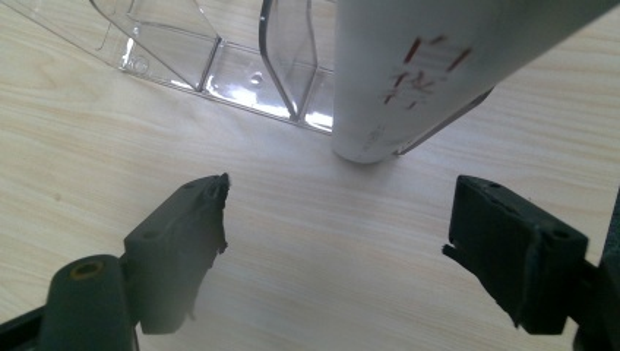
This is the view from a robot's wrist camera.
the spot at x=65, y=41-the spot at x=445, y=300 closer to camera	spot at x=445, y=300
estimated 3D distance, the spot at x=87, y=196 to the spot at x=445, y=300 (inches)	11.2
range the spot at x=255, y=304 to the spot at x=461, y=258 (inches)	7.1
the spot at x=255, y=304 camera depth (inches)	9.2
